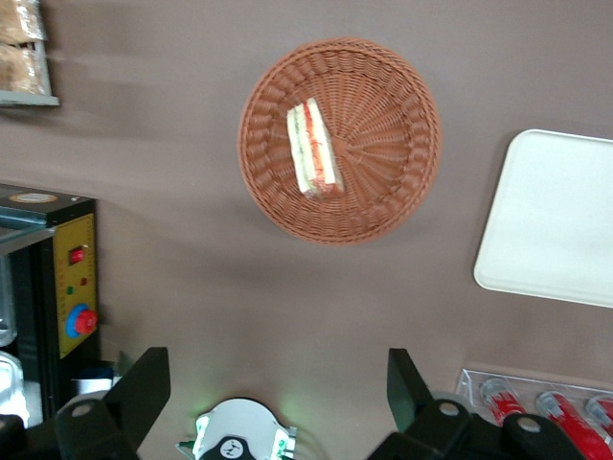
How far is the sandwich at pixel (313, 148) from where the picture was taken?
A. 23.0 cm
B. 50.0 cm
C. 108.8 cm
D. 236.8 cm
B
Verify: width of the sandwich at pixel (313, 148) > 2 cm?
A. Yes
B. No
A
